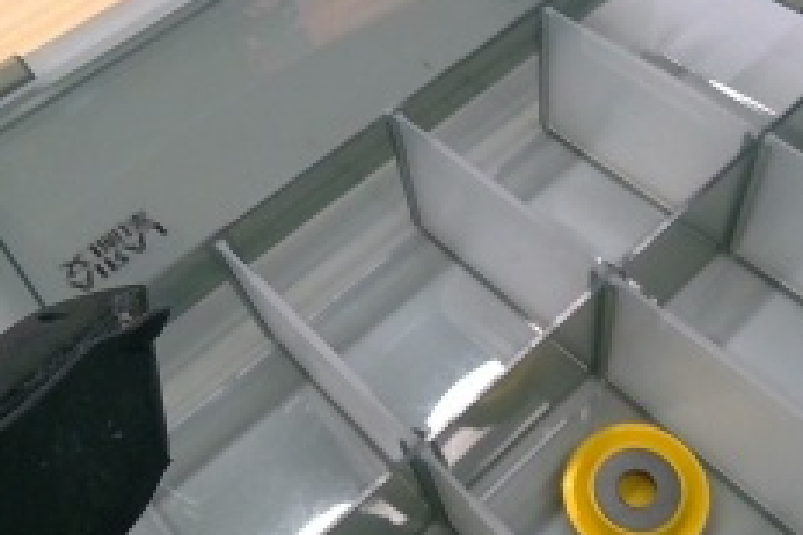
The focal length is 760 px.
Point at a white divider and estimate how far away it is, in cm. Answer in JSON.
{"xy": [314, 352], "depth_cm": 14.7}
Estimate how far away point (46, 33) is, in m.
0.300
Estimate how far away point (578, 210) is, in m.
0.202
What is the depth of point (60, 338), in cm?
7.5
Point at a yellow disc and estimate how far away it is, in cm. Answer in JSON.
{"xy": [655, 491], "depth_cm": 15.6}
